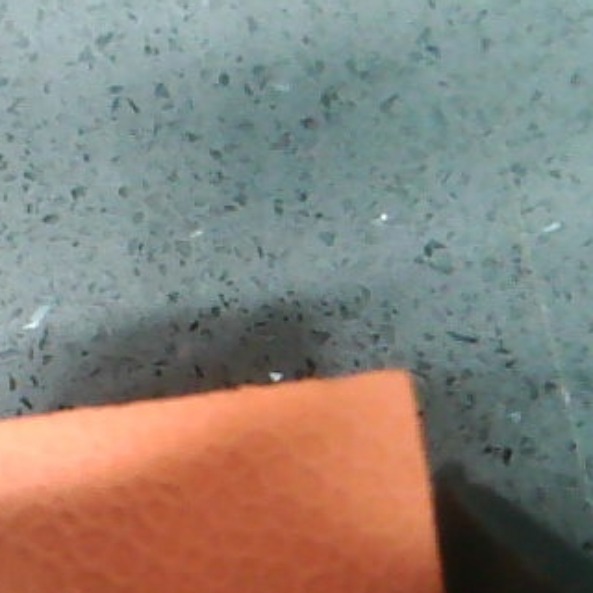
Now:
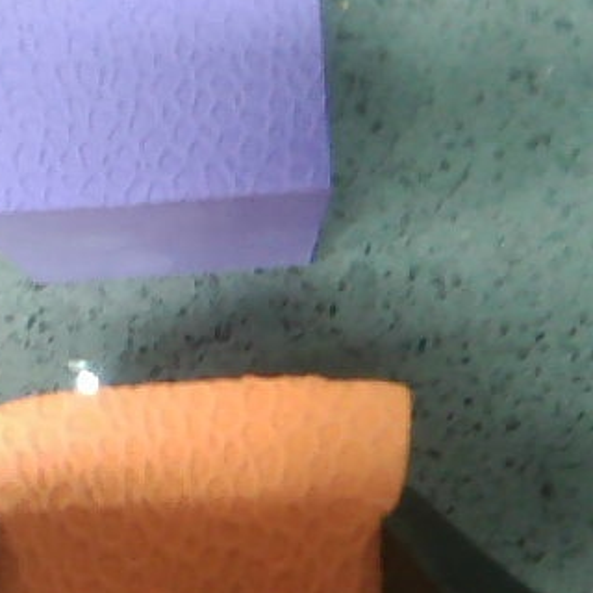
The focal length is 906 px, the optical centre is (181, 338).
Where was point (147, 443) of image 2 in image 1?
moved
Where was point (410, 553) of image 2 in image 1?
on the gripper
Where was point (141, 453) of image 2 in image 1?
moved
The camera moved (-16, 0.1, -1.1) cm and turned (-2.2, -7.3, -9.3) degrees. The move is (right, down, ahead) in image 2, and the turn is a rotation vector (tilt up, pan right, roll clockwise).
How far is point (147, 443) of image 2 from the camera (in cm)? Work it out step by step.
In image 1: it moved, so can't triangulate
Estimated depth: about 10.5 cm
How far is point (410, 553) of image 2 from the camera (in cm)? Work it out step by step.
In image 1: it moves with the camera, so can't triangulate
Estimated depth: about 9.6 cm
